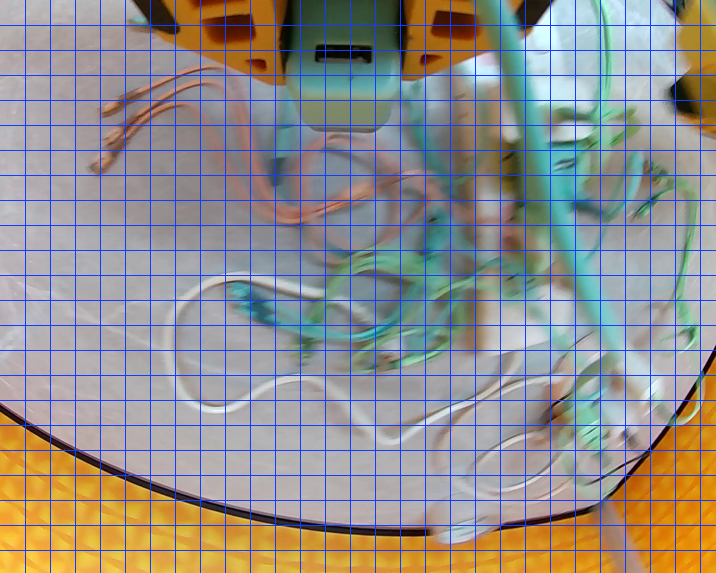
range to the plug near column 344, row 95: 7.3 centimeters
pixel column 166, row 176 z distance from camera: 23.6 centimeters
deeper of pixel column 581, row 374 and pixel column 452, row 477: pixel column 452, row 477
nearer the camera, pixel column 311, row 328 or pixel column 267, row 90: pixel column 267, row 90
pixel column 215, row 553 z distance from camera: 35.9 centimeters
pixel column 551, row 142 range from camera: 16.6 centimeters
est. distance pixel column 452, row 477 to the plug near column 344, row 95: 44.0 centimeters
